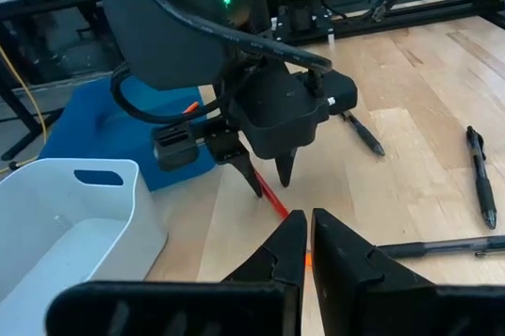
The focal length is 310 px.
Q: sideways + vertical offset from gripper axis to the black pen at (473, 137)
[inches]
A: right: 7.6 in; down: 0.9 in
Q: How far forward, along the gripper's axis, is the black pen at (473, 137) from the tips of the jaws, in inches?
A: approx. 8.5 in
